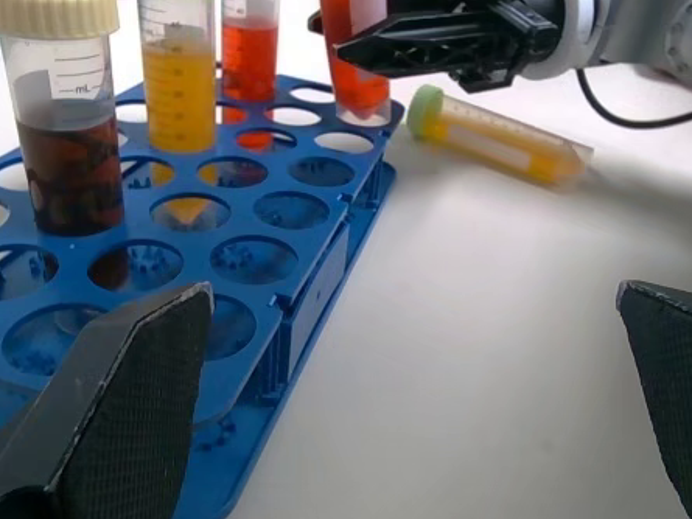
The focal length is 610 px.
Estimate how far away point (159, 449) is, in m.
0.078
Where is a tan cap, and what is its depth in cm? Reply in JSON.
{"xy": [27, 3], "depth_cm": 16.5}
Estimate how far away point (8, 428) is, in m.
0.062
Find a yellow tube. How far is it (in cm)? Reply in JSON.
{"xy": [493, 139], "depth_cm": 39.2}
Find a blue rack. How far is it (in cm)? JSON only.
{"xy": [283, 205], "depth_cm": 24.3}
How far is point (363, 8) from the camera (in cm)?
27.8
